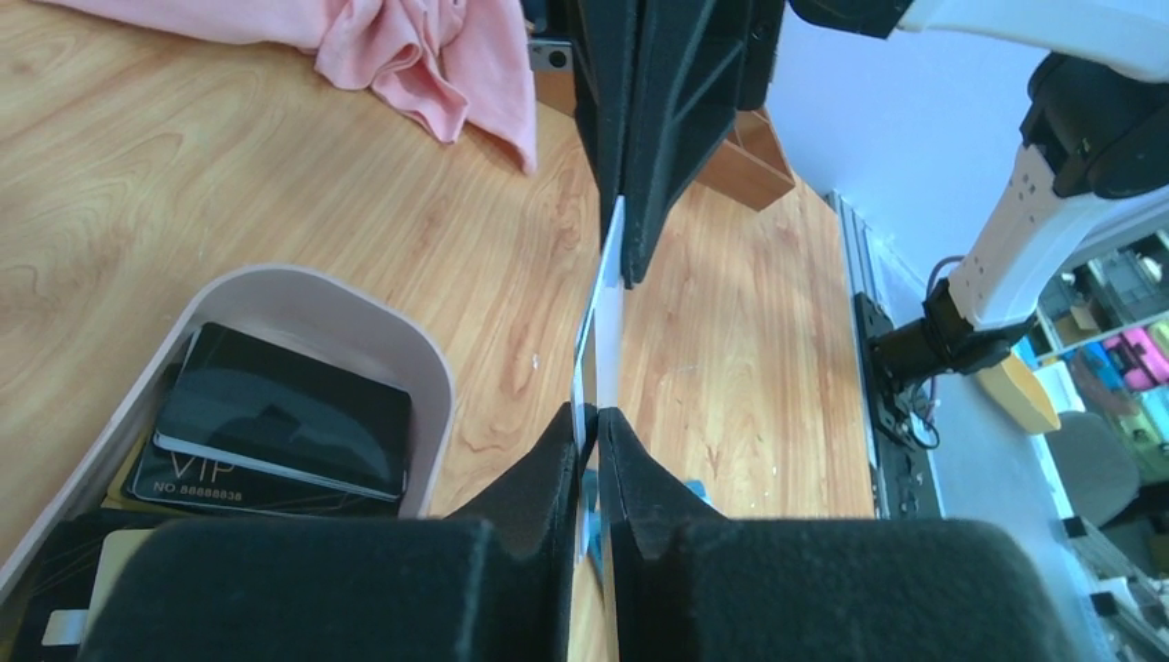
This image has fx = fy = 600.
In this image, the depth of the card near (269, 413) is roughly 21.8 cm.
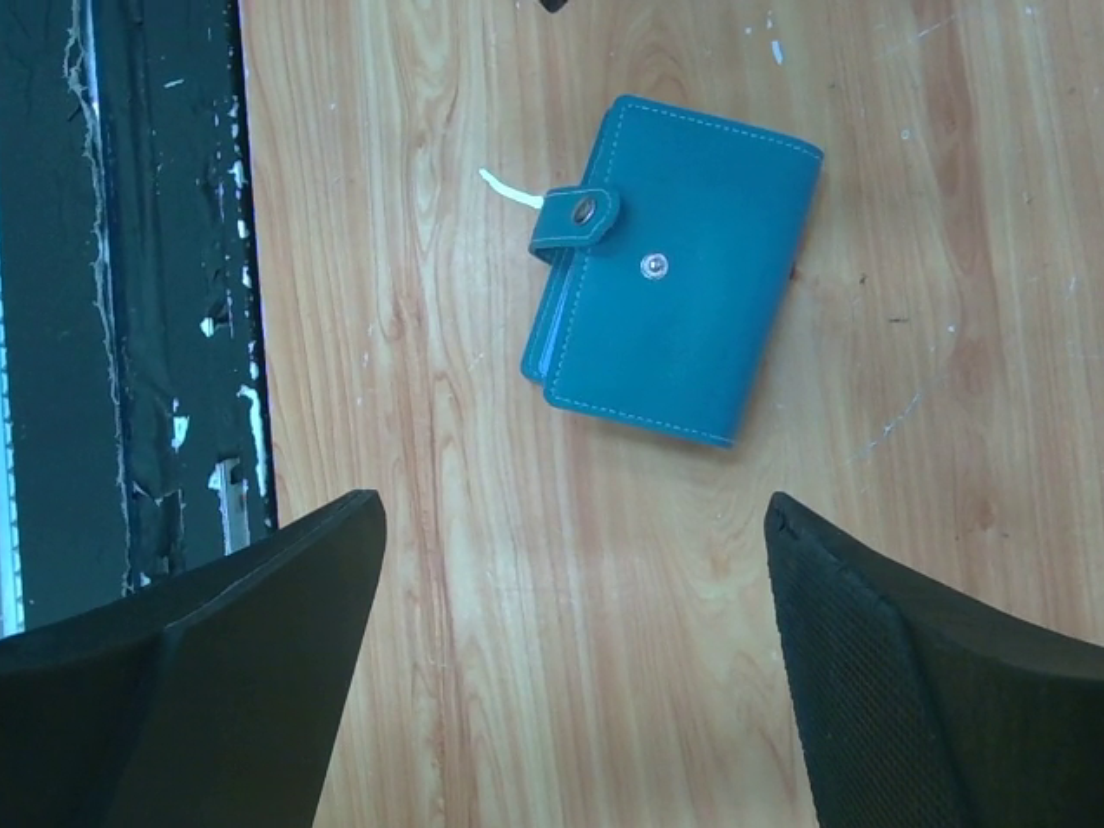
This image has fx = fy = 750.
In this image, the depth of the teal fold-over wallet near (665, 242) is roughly 24.2 cm.
